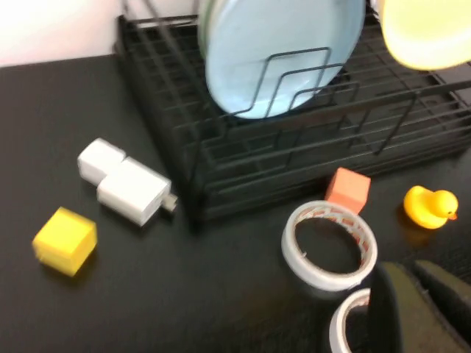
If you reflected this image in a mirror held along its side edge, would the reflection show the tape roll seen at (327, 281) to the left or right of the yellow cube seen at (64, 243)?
left
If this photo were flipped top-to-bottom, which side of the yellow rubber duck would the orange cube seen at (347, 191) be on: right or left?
left
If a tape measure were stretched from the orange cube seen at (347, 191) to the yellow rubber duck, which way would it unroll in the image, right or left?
right
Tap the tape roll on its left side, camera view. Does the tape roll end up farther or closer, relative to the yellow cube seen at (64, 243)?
farther
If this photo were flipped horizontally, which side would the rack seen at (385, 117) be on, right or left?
left
